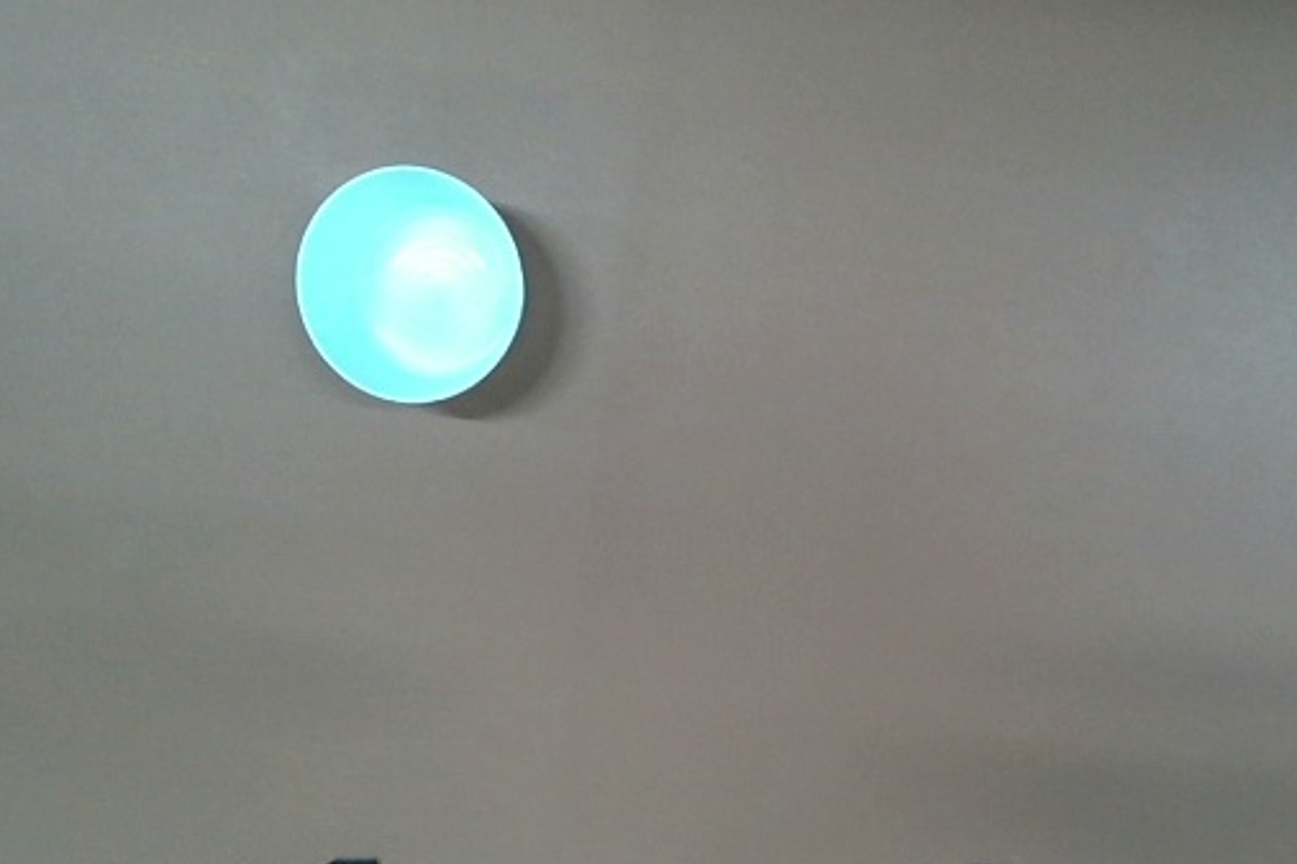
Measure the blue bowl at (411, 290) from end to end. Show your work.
Actual size: about 12.1 cm
Opposite edges: (408, 167), (408, 401)
Size in the image = 401 - 167 = 234 px
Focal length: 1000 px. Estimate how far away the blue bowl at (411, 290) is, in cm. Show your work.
Distance = focal length * actual size / size in the image = 1000 * 12.1 / 234 = 51.7 cm
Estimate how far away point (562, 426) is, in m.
0.560
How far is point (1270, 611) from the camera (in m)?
0.554
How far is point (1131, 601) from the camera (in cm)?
55.7
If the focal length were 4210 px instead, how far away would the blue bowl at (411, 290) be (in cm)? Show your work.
Distance = focal length * actual size / size in the image = 4210 * 12.1 / 234 = 217.7 cm
